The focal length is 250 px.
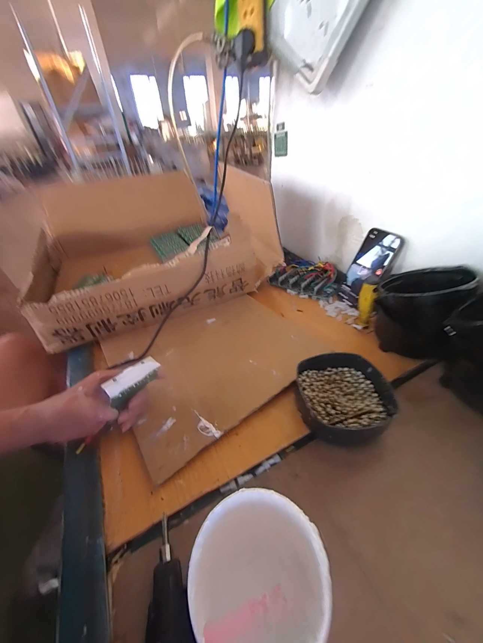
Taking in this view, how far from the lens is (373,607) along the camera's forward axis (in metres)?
0.216

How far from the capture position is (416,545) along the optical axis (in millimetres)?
242

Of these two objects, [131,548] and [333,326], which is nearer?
[131,548]

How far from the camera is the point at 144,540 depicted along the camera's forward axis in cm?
26.8

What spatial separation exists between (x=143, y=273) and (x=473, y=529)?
1.847 ft

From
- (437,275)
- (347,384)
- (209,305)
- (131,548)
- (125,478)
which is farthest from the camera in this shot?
(209,305)

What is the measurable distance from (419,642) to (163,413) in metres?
0.330

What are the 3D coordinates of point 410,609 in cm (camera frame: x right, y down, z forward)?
(14.7, 25.1, 21.4)

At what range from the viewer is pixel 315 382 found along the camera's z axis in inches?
14.74

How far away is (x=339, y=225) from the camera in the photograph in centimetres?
60.0

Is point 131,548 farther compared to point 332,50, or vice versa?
point 332,50

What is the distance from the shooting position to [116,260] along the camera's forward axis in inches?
29.61

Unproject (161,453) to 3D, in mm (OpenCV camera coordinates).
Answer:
(-103, 171, 317)

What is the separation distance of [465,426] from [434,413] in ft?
0.118

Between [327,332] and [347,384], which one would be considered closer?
[347,384]

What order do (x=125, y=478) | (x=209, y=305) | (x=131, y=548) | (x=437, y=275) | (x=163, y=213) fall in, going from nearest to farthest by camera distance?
1. (x=131, y=548)
2. (x=125, y=478)
3. (x=437, y=275)
4. (x=209, y=305)
5. (x=163, y=213)

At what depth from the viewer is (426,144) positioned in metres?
0.444

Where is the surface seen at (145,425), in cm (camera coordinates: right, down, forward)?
(-13.7, 14.8, 35.0)

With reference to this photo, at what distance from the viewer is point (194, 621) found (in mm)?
150

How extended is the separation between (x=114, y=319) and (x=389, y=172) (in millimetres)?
617

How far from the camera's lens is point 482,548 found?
0.794 feet

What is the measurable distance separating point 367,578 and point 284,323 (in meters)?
0.369

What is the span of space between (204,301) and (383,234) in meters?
0.407
